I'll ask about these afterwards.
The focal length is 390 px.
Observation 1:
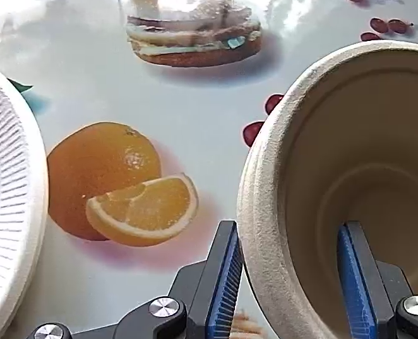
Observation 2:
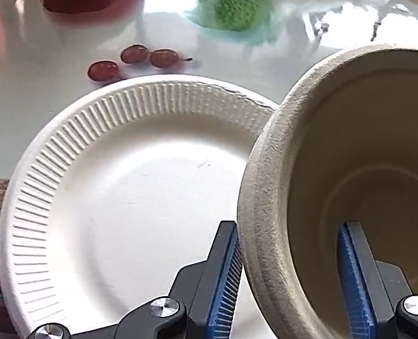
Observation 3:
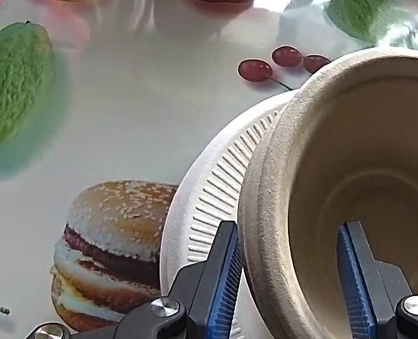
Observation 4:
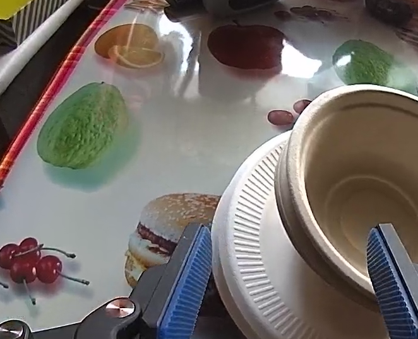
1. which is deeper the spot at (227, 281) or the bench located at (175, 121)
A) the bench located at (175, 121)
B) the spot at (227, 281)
A) the bench located at (175, 121)
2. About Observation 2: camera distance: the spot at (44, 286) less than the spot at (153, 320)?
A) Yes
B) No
B) No
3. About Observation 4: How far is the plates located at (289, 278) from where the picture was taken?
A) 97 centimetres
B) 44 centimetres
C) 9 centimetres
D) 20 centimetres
D) 20 centimetres
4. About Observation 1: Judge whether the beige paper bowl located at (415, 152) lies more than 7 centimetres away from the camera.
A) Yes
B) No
A) Yes
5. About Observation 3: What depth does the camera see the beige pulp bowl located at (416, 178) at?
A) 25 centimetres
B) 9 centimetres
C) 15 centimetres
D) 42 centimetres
C) 15 centimetres
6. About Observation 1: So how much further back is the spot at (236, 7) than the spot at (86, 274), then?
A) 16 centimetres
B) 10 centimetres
B) 10 centimetres
